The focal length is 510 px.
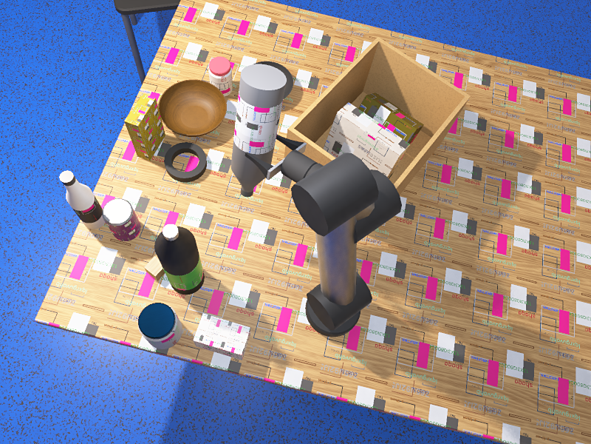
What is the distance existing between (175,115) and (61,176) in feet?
1.470

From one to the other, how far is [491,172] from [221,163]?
79.6cm

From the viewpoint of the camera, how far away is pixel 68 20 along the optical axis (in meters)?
2.470

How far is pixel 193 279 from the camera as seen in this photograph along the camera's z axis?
47.76 inches

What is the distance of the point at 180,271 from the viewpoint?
1.131m

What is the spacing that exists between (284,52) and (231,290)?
79.7 cm

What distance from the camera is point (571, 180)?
153.3cm

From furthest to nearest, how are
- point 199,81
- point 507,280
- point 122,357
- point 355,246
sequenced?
point 122,357
point 199,81
point 507,280
point 355,246

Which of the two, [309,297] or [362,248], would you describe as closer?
[309,297]

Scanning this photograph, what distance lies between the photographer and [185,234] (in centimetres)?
108.0

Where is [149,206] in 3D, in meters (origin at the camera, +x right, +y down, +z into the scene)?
(-0.394, -0.041, 1.384)

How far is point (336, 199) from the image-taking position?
84.9cm

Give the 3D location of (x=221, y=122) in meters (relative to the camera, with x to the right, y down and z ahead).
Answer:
(-0.210, -0.281, 1.450)

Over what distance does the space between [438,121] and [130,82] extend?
150.3 centimetres

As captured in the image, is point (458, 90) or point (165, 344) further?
point (458, 90)

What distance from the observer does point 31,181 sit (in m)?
2.113

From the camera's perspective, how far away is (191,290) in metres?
1.272
